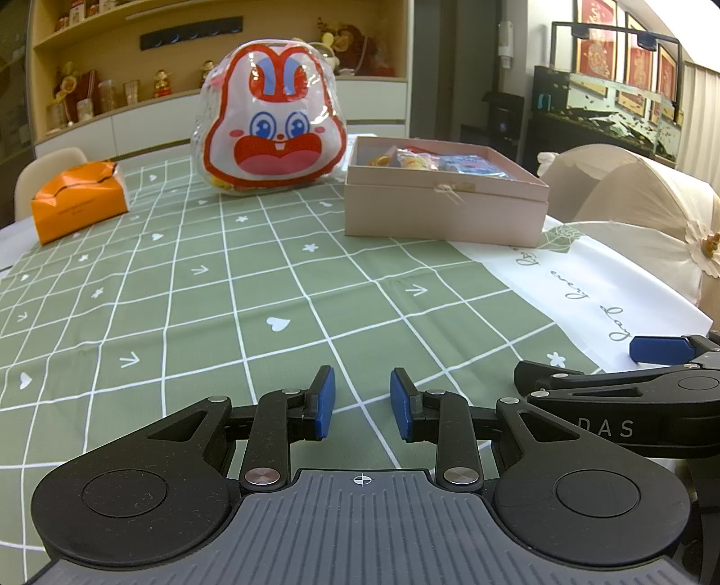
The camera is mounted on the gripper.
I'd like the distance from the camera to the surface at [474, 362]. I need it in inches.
7.2 inches
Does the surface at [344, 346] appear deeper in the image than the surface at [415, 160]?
no
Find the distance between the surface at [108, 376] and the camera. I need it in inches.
6.2 inches
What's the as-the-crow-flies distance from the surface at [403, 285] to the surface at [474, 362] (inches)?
3.4 inches
